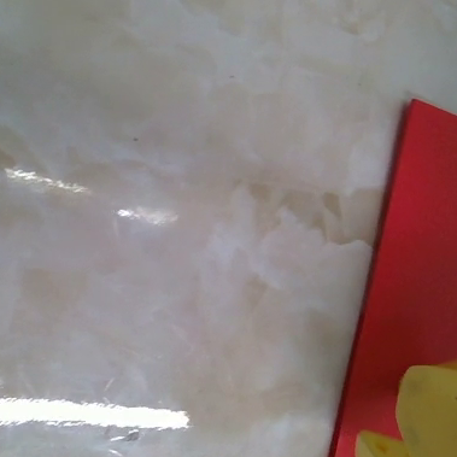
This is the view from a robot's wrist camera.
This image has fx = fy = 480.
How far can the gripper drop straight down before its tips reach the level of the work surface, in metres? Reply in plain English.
The fingertips are 0.07 m off the work surface.

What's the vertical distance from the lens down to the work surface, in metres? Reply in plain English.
The lens's height over the work surface is 0.15 m.

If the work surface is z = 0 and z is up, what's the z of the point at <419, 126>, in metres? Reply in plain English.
Measured up from the work surface, the point at <419, 126> is at 0.00 m.

